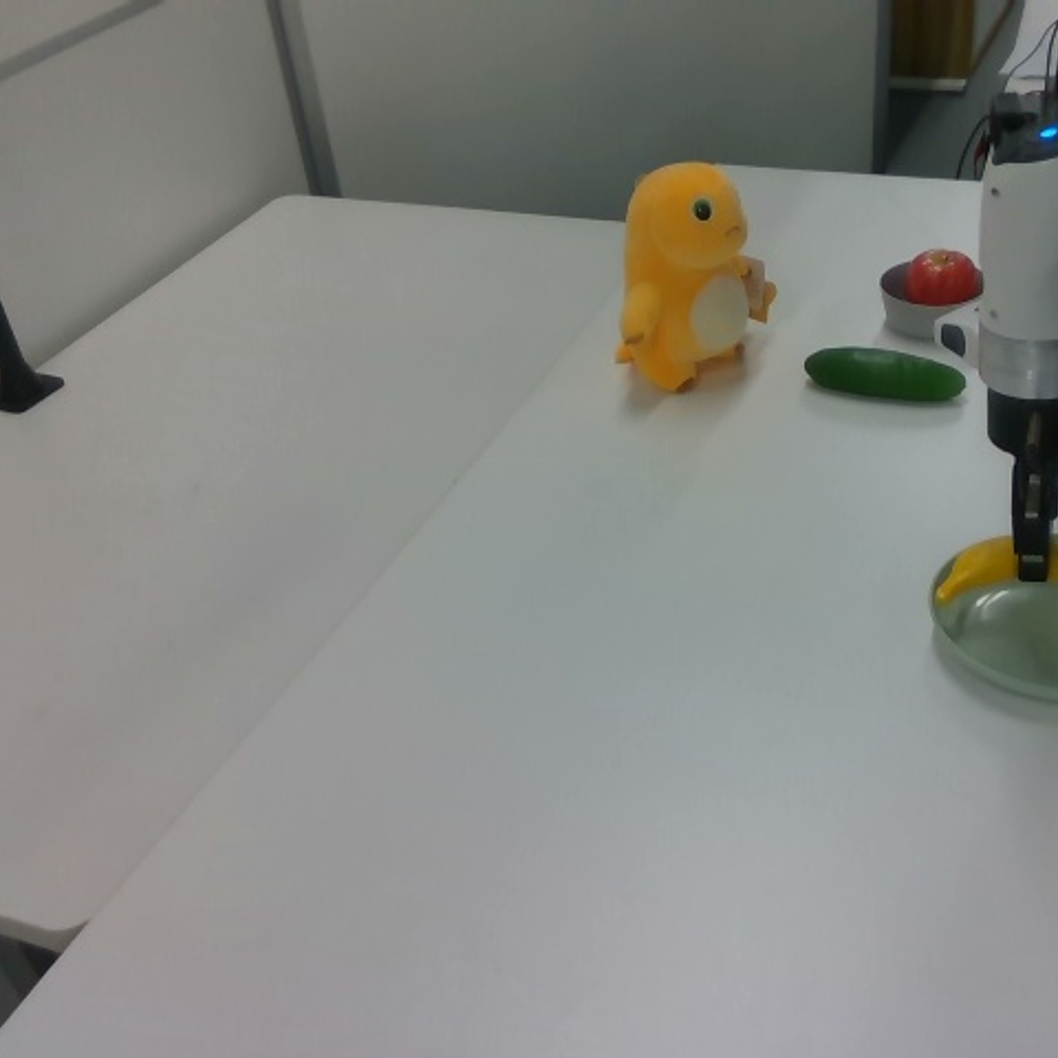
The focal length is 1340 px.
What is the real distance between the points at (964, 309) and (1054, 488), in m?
0.15
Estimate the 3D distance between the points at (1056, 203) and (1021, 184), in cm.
2.6
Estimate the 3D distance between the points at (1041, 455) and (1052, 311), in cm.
11.8
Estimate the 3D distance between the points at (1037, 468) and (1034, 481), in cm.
1.2
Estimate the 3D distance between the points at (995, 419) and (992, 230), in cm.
15.4
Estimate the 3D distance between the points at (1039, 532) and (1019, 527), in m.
0.01
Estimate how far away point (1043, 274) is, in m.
0.89
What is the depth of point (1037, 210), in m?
0.87
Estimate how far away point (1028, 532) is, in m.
1.00
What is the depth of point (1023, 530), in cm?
99.6
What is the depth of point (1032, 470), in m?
0.99
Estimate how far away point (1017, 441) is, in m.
0.98
